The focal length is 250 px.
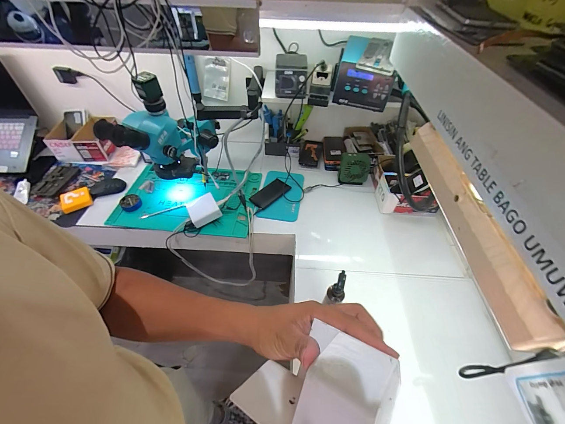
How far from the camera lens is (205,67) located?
79.7 centimetres

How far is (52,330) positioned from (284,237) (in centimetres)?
61.6

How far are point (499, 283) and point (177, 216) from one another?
775 millimetres

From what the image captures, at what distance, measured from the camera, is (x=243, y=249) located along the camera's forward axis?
840 mm

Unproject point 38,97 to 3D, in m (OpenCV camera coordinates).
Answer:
(-0.829, -0.389, 0.854)

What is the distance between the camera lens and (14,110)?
0.848 m

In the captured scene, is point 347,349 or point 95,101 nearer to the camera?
point 347,349

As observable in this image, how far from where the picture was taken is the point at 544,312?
200 millimetres

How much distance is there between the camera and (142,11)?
50.3cm

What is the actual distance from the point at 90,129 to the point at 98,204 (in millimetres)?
353

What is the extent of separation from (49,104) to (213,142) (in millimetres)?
644

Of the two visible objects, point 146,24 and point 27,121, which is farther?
point 27,121

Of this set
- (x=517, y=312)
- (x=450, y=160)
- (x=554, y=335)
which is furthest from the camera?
(x=450, y=160)

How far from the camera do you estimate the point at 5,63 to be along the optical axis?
2.505 ft

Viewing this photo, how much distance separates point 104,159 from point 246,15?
77.1cm

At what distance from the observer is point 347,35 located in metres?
0.677

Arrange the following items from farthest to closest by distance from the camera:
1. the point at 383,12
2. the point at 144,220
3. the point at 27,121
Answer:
the point at 27,121 → the point at 144,220 → the point at 383,12

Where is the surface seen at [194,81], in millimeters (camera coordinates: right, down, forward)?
(-288, -427, 823)

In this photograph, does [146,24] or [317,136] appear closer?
[146,24]

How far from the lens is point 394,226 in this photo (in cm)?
82.3

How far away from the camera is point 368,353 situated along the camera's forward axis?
0.219 meters

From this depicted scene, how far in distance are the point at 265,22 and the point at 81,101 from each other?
78.1 centimetres

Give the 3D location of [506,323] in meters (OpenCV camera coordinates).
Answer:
(0.193, 0.095, 0.217)
